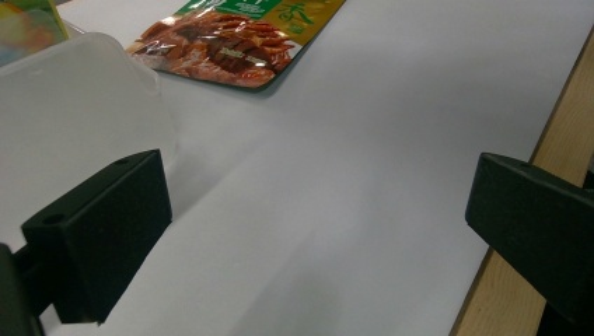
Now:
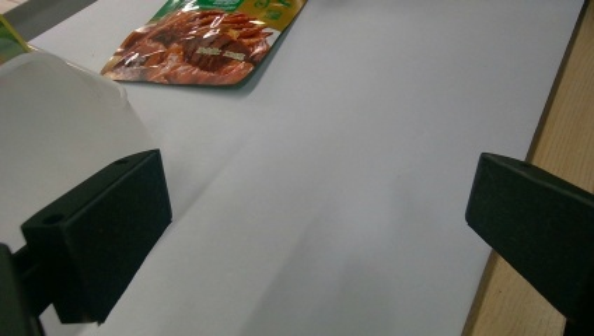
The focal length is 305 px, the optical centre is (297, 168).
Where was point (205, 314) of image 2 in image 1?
[209, 300]
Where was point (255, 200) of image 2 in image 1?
[265, 200]
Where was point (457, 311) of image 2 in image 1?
[441, 322]
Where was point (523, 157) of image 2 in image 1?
hidden
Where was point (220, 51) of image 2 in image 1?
[243, 54]
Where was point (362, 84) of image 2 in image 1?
[373, 107]
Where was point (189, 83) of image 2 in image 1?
[210, 80]
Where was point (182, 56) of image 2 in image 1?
[205, 53]
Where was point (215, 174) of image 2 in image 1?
[228, 170]
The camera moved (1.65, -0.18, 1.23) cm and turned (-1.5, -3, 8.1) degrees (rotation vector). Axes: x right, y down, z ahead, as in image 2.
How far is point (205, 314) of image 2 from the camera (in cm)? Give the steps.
Match in image 1: (209, 300)
Lens distortion: small
Without the rotation = (209, 300) rotated by (1.5, 3, -8.1) degrees = (245, 299)
Shift in x = 245 - 205 = 40 px
Pixels from centre = 245 - 297 = -52 px
Depth = (focal length * move right - pixels from centre * move ahead) / shift = (305 * 1.65 - (-52) * 1.23) / 40 = (503.25 - (-63.96)) / 40 = 567.21 / 40 = 14.2 cm
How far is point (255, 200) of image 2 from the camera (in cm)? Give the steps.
Match in image 1: (265, 200)
Lens distortion: small
Without the rotation = (265, 200) rotated by (1.5, 3, -8.1) degrees = (285, 195)
Shift in x = 285 - 255 = 30 px
Pixels from centre = 285 - 297 = -12 px
Depth = (focal length * move right - pixels from centre * move ahead) / shift = (305 * 1.65 - (-12) * 1.23) / 30 = (503.25 - (-14.76)) / 30 = 518.01 / 30 = 17.3 cm
